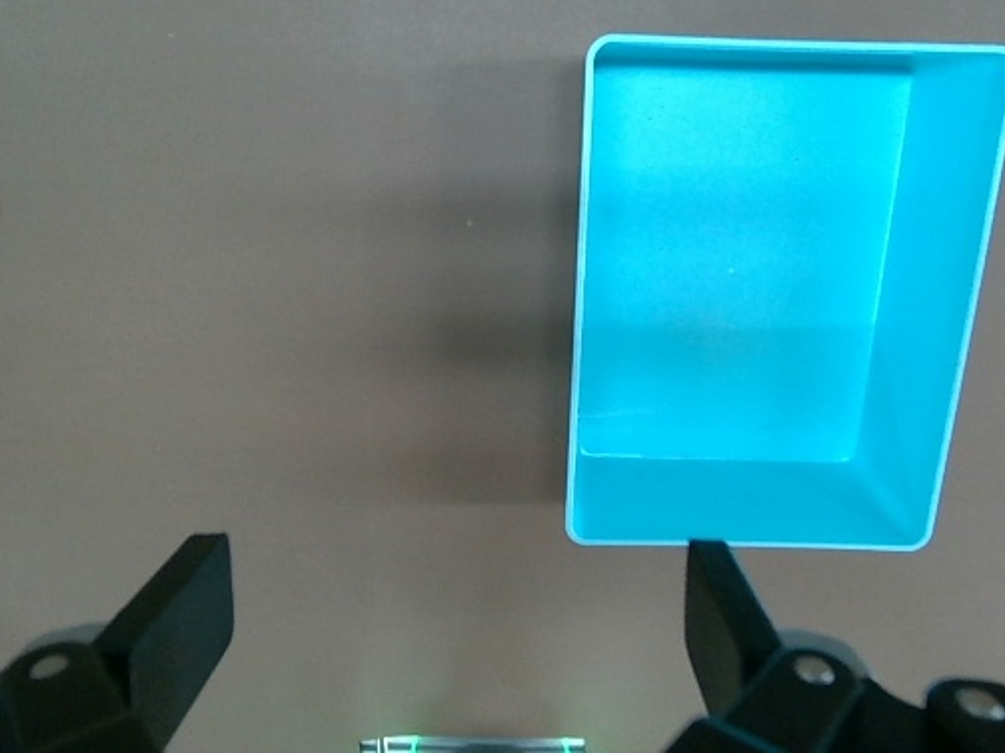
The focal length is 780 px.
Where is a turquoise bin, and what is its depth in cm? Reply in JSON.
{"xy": [942, 292], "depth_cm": 48.8}
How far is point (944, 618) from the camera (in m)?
0.639
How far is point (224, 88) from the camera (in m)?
0.528
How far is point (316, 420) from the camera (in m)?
0.595
